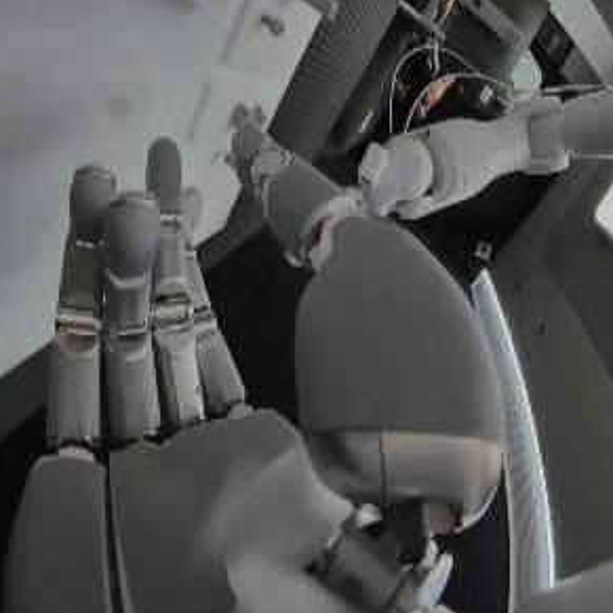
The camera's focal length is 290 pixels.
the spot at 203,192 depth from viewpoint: 12 in
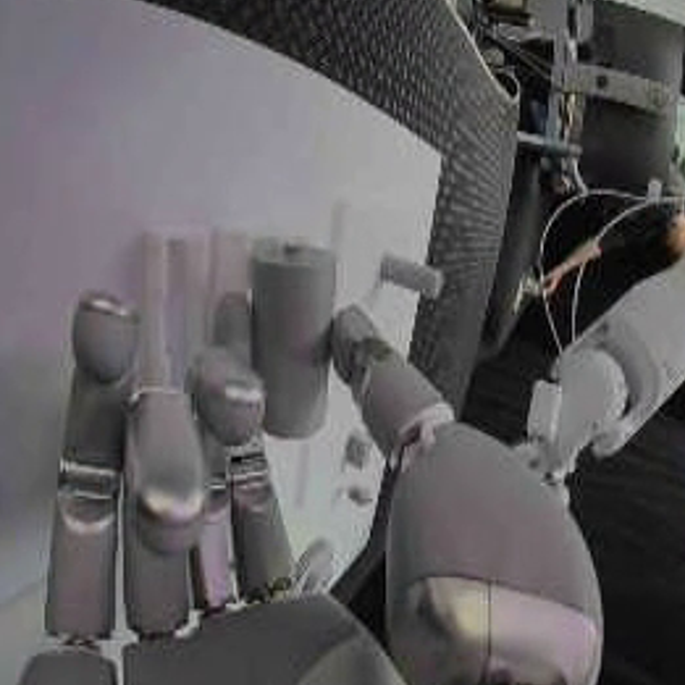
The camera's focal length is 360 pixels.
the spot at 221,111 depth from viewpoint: 5 in
